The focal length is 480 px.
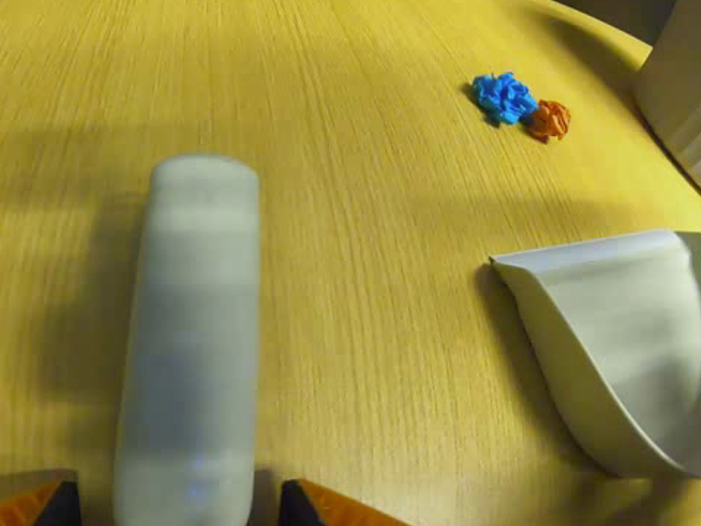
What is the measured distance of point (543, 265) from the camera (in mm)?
209

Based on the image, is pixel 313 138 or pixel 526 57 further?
pixel 526 57

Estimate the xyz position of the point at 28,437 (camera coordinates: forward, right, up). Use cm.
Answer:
(11.4, -9.9, -6.6)

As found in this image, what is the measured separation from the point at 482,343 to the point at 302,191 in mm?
104

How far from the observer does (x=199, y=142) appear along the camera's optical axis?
19.4 cm

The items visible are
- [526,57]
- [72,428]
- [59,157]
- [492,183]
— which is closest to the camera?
[72,428]

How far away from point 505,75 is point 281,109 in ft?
0.496

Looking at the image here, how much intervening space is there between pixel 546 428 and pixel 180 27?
0.302 m

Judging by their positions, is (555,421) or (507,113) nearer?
(555,421)

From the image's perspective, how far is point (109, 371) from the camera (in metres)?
0.135

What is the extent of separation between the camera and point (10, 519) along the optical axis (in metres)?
0.081

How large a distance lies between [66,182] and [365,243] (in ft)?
0.419

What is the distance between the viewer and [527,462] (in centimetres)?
17.0

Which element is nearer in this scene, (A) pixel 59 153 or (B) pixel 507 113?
(A) pixel 59 153

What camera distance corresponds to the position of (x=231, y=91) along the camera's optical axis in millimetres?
216

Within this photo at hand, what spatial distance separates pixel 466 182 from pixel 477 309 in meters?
0.075

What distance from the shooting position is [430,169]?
8.95 inches

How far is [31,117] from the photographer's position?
17.5cm

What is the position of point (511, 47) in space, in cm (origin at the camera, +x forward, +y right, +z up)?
(33.6, 15.1, 19.2)

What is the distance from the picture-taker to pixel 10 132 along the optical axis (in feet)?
0.550

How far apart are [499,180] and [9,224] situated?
23.5cm

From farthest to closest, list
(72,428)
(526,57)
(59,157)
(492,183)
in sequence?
(526,57) > (492,183) > (59,157) > (72,428)

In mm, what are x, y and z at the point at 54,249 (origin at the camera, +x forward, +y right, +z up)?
(149, -109, 7)
